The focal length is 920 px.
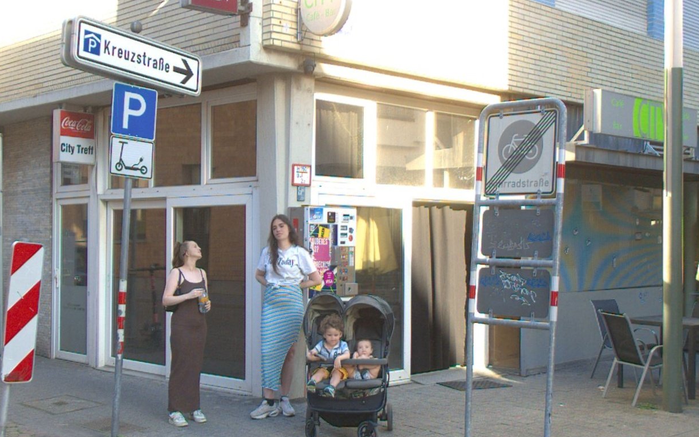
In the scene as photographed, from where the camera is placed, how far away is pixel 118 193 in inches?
432

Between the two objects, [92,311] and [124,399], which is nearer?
[124,399]

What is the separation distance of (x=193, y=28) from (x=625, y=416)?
5648 millimetres

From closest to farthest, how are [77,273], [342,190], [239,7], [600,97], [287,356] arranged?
[287,356]
[239,7]
[342,190]
[600,97]
[77,273]

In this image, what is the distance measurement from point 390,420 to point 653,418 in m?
2.64

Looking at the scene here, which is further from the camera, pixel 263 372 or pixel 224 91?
pixel 224 91

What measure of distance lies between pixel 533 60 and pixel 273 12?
4.08 meters

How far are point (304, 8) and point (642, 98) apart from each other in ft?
16.9

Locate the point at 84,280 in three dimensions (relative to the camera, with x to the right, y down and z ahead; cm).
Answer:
(-341, 77, 1169)

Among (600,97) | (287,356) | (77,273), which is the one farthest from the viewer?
(77,273)

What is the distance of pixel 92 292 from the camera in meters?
11.2

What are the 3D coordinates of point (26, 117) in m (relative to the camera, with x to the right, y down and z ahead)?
(-4.31, -1.28, 12.11)

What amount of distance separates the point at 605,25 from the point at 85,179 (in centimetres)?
748

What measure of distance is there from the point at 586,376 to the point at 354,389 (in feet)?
15.8

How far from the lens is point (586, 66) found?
12.1 metres

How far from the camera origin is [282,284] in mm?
8296

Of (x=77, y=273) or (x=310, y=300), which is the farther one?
(x=77, y=273)

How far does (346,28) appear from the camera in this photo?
899 cm

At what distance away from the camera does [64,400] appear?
362 inches

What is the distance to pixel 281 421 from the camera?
8359mm

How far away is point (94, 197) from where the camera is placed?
443 inches

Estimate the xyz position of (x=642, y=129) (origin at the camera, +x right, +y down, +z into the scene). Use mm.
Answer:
(3655, -1064, 11716)

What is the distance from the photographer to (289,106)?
8.96m
